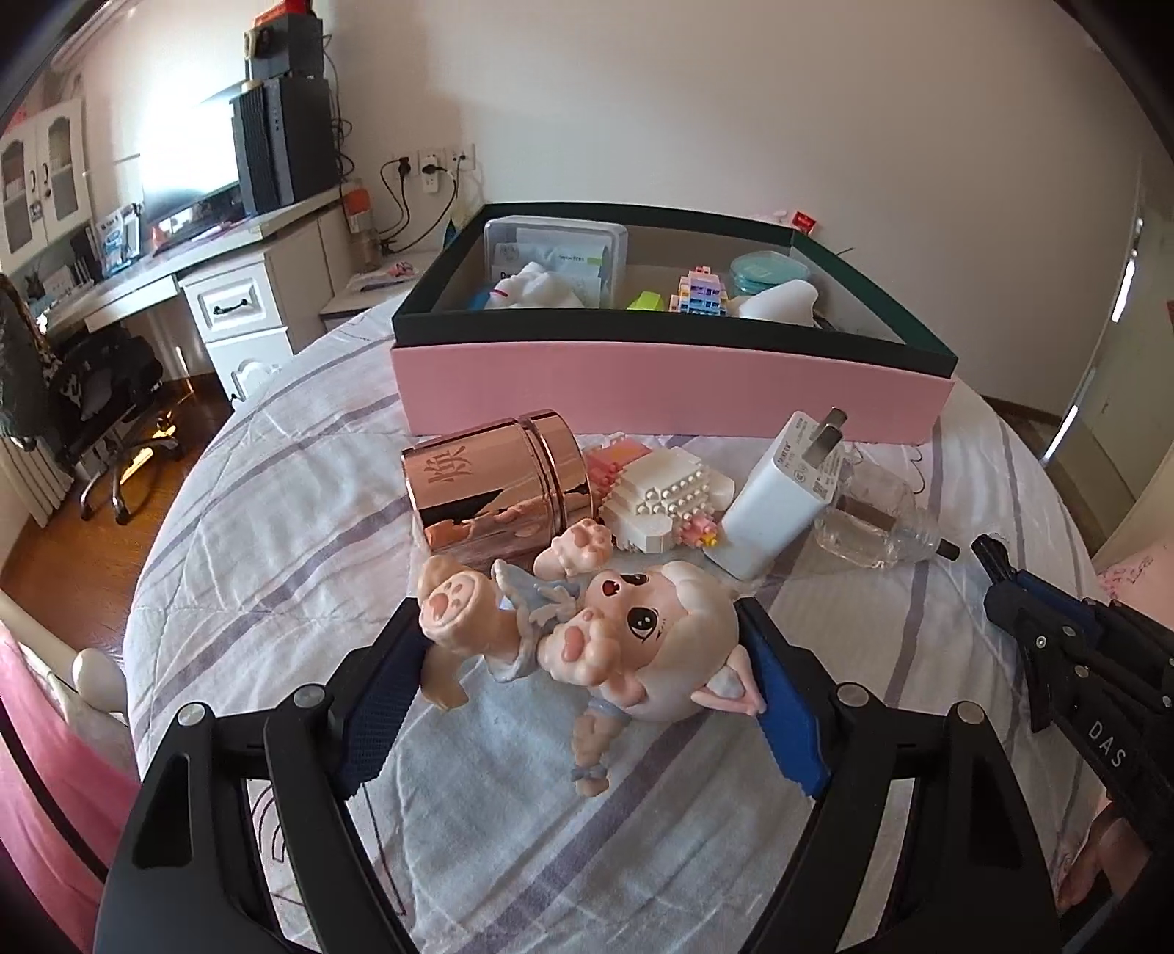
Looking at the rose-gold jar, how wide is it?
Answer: The rose-gold jar measures 5.0 centimeters across.
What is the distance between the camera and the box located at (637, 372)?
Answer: The distance between the lens and the box located at (637, 372) is 18.0 centimeters.
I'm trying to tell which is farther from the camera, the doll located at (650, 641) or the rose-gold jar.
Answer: Comparing the doll located at (650, 641) with the rose-gold jar, the object at greater depth is the rose-gold jar.
